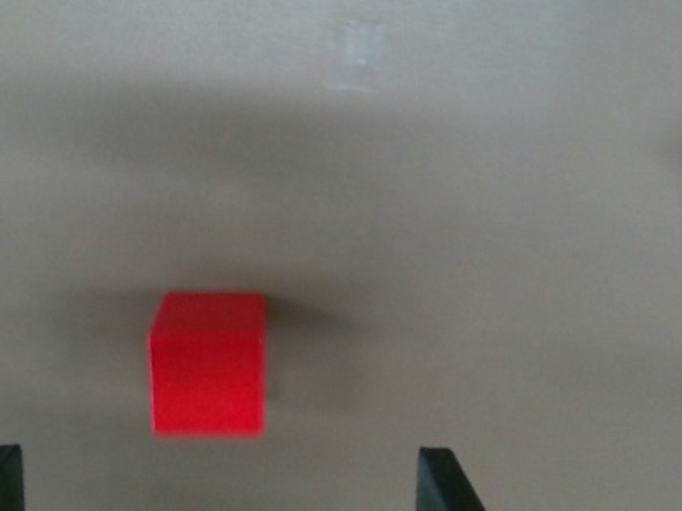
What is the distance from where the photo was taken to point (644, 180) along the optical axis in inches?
12.97

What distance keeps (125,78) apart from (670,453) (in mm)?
342

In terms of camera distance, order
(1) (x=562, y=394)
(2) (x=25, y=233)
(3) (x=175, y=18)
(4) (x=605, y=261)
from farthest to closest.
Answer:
(1) (x=562, y=394), (4) (x=605, y=261), (2) (x=25, y=233), (3) (x=175, y=18)

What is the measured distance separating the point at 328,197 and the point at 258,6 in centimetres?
9.3

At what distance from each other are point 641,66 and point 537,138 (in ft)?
0.18

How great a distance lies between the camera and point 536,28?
0.30 meters

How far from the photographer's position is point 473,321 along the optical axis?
1.136ft

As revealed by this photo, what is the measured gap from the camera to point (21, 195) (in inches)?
11.79

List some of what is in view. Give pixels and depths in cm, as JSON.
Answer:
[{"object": "red block", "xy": [209, 363], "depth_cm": 28.2}]

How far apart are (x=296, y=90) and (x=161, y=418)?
156mm

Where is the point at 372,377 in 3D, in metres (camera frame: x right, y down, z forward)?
(0.015, 0.062, 0.351)

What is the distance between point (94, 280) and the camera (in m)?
0.32

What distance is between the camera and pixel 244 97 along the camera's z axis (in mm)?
295

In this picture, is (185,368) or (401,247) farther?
(401,247)

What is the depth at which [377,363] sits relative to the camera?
0.35m

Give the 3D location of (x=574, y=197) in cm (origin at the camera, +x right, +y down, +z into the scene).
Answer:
(10.9, -2.8, 32.9)

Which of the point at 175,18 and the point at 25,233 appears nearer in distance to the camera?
the point at 175,18

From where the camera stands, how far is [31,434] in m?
0.34
